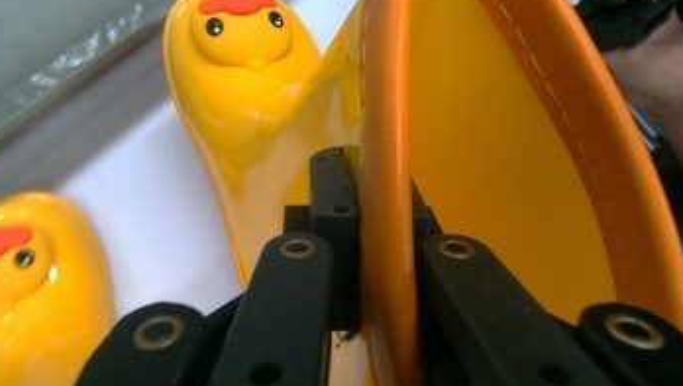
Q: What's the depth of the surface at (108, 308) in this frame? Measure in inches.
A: 9.4 inches
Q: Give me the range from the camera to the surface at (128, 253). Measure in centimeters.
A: 26.5 centimeters
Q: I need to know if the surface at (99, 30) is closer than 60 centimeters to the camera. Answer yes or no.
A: yes
